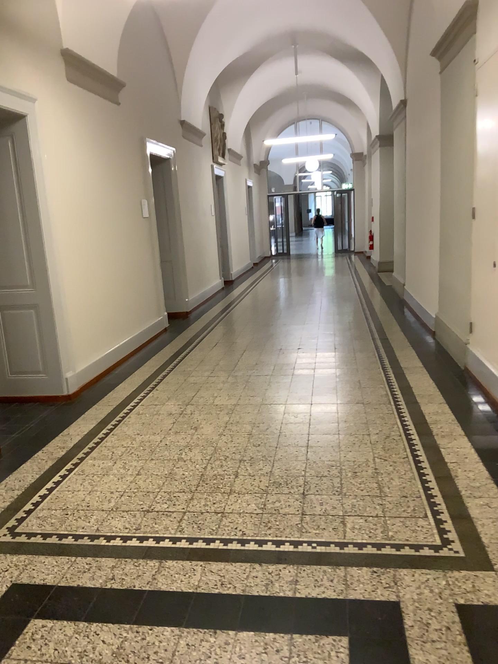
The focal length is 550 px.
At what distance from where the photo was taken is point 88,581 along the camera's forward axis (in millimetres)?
2322

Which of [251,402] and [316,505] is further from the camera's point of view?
[251,402]

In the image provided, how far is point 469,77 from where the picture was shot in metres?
4.55

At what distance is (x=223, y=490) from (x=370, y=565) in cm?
97

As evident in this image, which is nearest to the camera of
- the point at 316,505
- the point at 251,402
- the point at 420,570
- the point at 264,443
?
the point at 420,570

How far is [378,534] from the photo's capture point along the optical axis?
8.35 ft

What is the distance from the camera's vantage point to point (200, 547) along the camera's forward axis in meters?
2.52

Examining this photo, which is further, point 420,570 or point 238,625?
point 420,570

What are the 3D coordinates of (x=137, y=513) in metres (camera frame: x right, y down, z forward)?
(-0.58, 0.94, 2.84)

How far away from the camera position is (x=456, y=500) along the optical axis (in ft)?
9.14

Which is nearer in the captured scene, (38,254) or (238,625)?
(238,625)

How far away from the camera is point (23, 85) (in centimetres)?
442

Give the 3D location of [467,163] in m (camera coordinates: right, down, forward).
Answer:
(1.80, -1.38, 4.58)

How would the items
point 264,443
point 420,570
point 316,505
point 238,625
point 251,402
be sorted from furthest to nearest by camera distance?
point 251,402
point 264,443
point 316,505
point 420,570
point 238,625

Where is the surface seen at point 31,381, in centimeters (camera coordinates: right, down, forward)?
(-190, 44, 478)

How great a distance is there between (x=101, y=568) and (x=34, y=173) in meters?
3.26

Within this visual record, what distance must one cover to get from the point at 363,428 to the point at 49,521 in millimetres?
2061

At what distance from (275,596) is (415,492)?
1073mm

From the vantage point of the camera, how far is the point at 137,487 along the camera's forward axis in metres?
3.12

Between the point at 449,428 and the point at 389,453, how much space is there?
0.56 m

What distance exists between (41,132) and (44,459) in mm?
2692

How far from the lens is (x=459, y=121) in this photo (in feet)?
15.8

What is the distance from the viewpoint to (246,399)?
14.7ft
